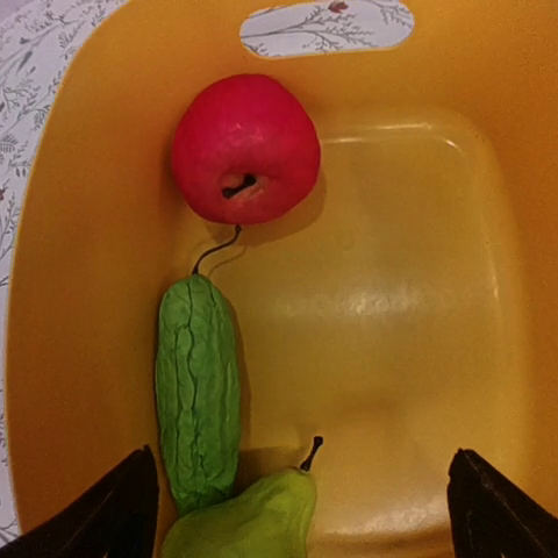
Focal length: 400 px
<question>The red apple located at (245,148): how wide, in inches?</question>
<answer>2.8</answer>
<question>please estimate depth for the green cucumber located at (199,390)
In inches, please.</question>
<answer>6.6</answer>
<question>What's the depth of the green pear located at (248,517) in this frame, in inches?</question>
<answer>5.8</answer>
<question>What depth would a depth sensor at the camera report for the red apple located at (245,148), in inches?</question>
<answer>6.3</answer>
